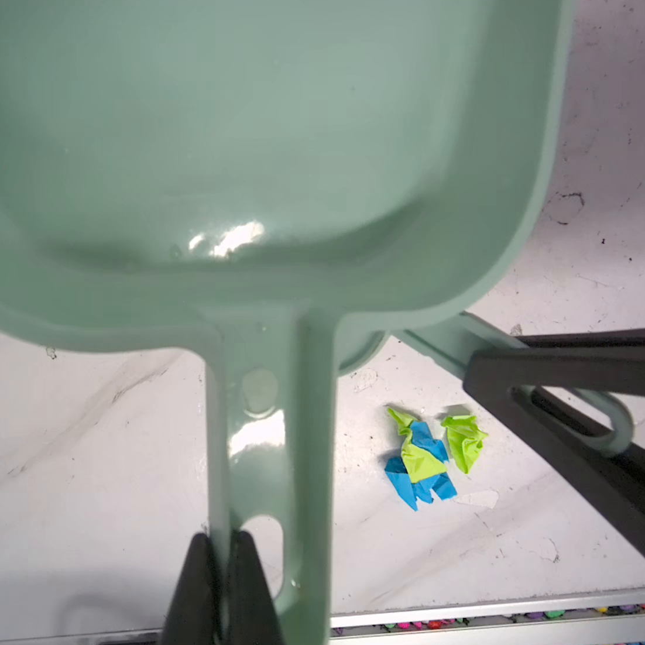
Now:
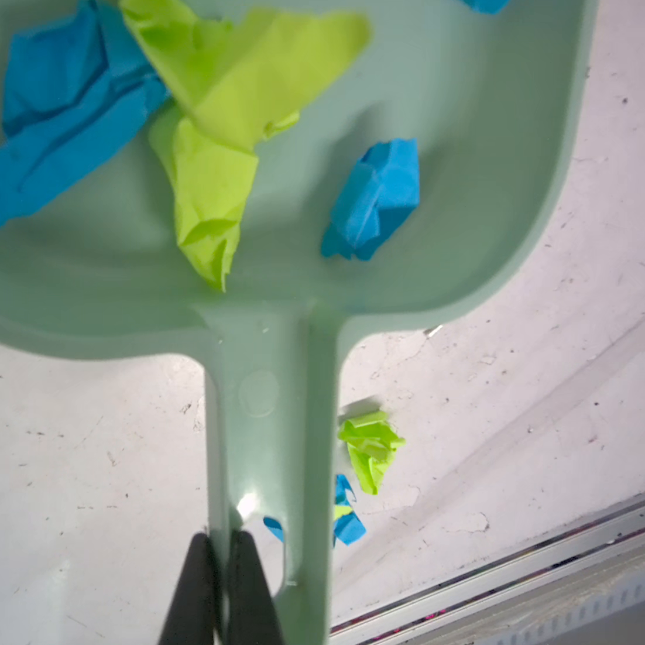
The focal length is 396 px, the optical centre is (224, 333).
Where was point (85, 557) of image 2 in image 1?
hidden
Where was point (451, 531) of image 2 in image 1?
[524, 549]
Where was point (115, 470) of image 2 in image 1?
hidden
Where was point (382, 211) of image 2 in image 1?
moved
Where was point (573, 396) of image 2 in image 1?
hidden
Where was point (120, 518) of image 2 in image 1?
hidden
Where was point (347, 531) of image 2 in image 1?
[443, 488]
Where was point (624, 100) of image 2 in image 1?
[632, 258]
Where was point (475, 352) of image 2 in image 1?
hidden
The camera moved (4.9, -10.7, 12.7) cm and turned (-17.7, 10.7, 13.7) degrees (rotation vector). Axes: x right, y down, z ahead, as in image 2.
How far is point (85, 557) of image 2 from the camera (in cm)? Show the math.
Same point in image 1: hidden, so can't triangulate
Depth by eye ≈ 19.0 cm
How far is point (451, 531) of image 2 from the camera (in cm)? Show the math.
Same point in image 1: (524, 549)
Lens distortion: small, but non-square pixels can throw off triangulation
Depth by eye ≈ 22.7 cm
